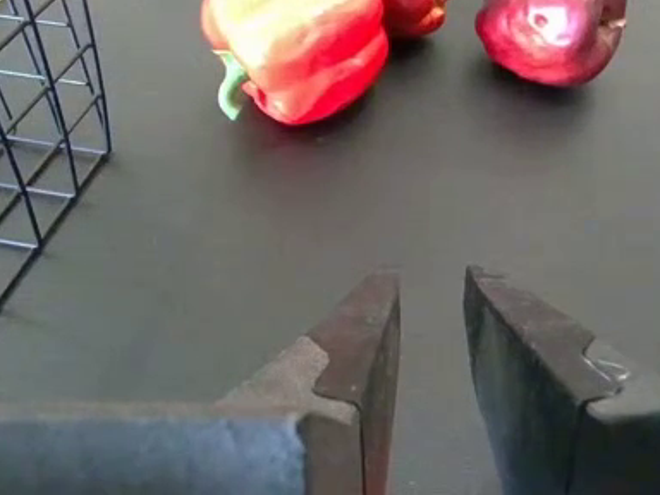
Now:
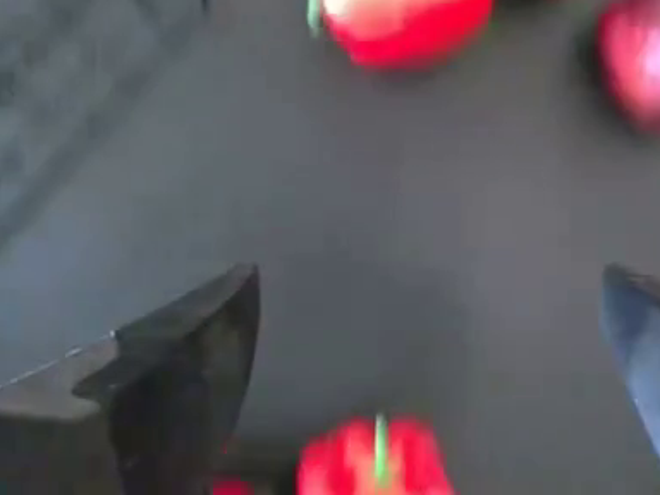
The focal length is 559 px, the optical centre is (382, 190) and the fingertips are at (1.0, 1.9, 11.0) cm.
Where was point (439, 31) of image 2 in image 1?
[349, 64]
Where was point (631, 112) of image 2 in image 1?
[546, 77]
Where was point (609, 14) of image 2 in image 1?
[485, 14]
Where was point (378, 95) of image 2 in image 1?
[306, 158]
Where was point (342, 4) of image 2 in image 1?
[260, 53]
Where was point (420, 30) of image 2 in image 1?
[337, 60]
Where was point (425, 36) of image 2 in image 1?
[344, 69]
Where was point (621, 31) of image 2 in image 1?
[504, 18]
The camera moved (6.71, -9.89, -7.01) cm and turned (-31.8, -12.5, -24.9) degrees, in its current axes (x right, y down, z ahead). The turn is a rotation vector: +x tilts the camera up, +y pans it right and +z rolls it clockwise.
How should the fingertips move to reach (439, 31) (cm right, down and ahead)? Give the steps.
Same point in image 1: (349, 64)
Lens distortion: small
Corrected for the turn = (349, 64) rotated by (31.8, 12.5, 24.9) degrees = (648, -329)
Parallax in y = -329 - 31 = -360 px
Pixels from centre = -329 - 190 = -519 px
Depth = (focal length * move down - pixels from centre * move ahead) / parallax = (559 * (-9.89) - (-519) * (-7.01)) / (-360) = (-5528.51 - 3638.19) / (-360) = -9166.7 / (-360) = 25.5 cm
Right of the camera = (x - centre x) * depth / focal length = (439 - 382) * 25.5 / 559 = 2.6 cm
Down from the camera = (y - centre y) * depth / focal length = (31 - 190) * 25.5 / 559 = -7.3 cm
From the fingertips = (right, down, depth) - fingertips = (2.6, -7.3, 25.5) - (1.0, 1.9, 11.0) = (1.6, -9.2, 14.5) cm
Between the fingers? no
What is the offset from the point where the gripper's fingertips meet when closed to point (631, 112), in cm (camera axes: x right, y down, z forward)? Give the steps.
Same point in image 1: (546, 77)
Lens distortion: small
Corrected for the turn = (546, 77) rotated by (31.8, 12.5, 24.9) degrees = (900, -198)
Parallax in y = -198 - 112 = -310 px
Pixels from centre = -198 - 190 = -388 px
Depth = (focal length * move down - pixels from centre * move ahead) / parallax = (559 * (-9.89) - (-388) * (-7.01)) / (-310) = (-5528.51 - 2719.88) / (-310) = -8248.39 / (-310) = 26.6 cm
Right of the camera = (x - centre x) * depth / focal length = (631 - 382) * 26.6 / 559 = 11.8 cm
Down from the camera = (y - centre y) * depth / focal length = (112 - 190) * 26.6 / 559 = -3.7 cm
From the fingertips = (right, down, depth) - fingertips = (11.8, -3.7, 26.6) - (1.0, 1.9, 11.0) = (10.8, -5.6, 15.6) cm
Between the fingers? no
